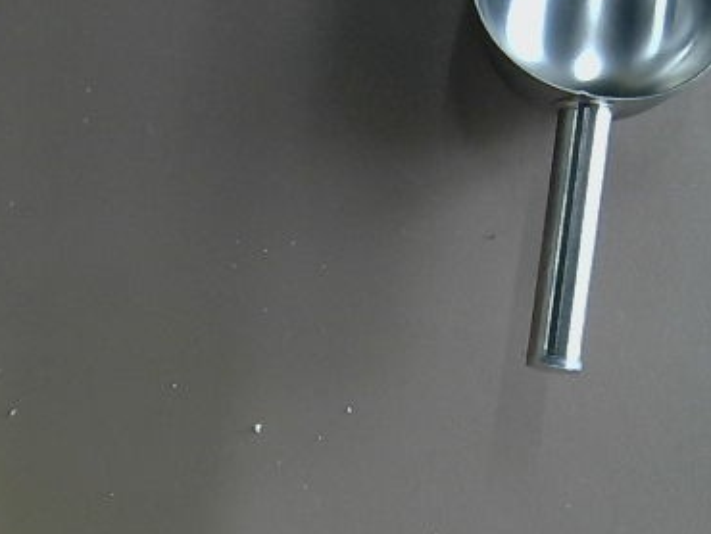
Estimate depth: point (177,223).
About 0.357m from the camera.
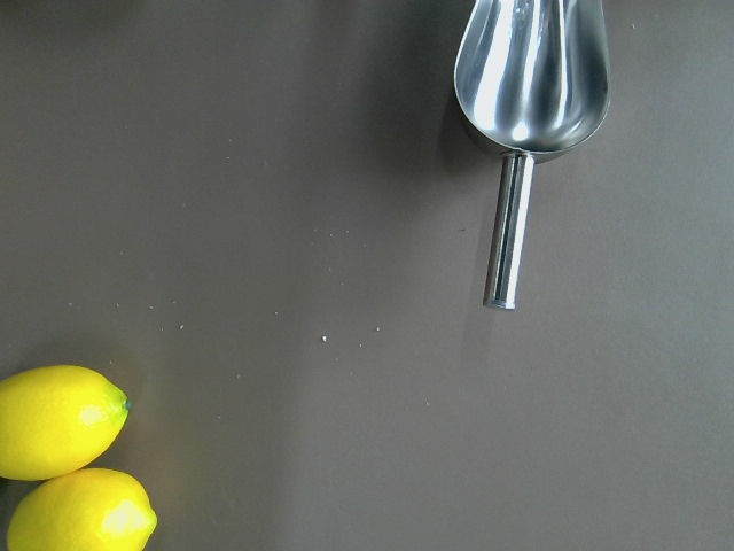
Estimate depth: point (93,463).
About 0.361m from the camera.
